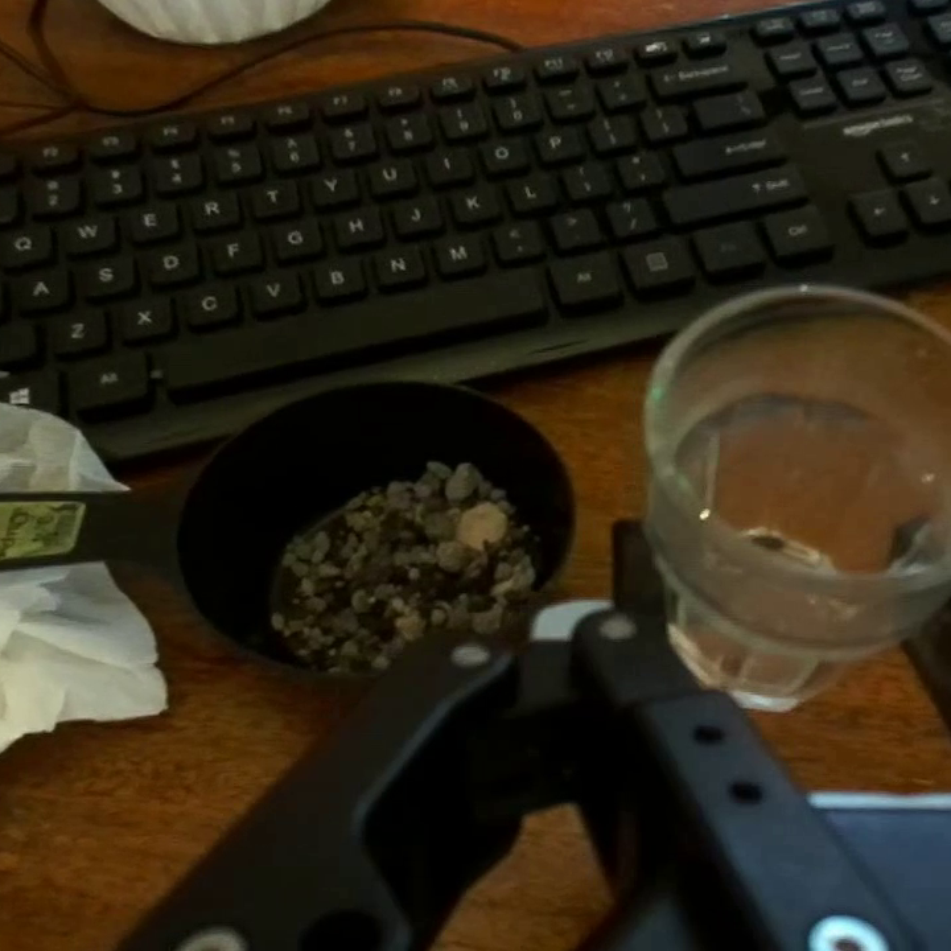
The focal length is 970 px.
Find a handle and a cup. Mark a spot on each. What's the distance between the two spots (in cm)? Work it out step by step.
Handle: pixel (27, 530), depth ≈ 22.5 cm
Cup: pixel (836, 440), depth ≈ 16.7 cm
Offset in the image plane ≈ 17.5 cm
Depth offset = 22.5 - 16.7 = 5.8 cm
Total distance = sqrt(offset in the image plane^2 + depth offset^2) = sqrt(17.5^2 + 5.8^2) = 18.4 cm
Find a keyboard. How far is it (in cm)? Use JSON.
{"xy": [478, 219], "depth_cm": 30.8}
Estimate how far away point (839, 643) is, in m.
0.139
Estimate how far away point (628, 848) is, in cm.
10.4
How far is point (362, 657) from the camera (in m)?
0.241
